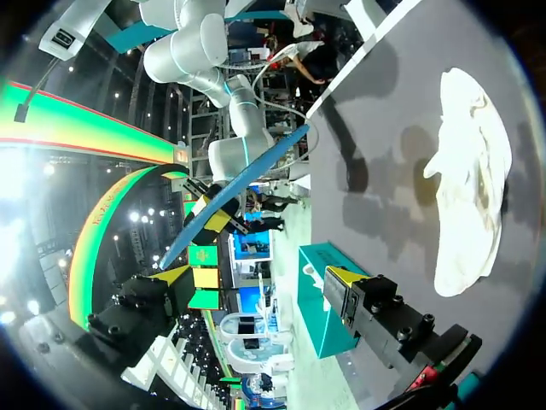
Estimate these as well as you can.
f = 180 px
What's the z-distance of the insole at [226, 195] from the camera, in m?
0.18 metres.

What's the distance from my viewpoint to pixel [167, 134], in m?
5.74 metres.

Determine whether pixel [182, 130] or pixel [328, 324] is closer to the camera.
Pixel [328, 324].

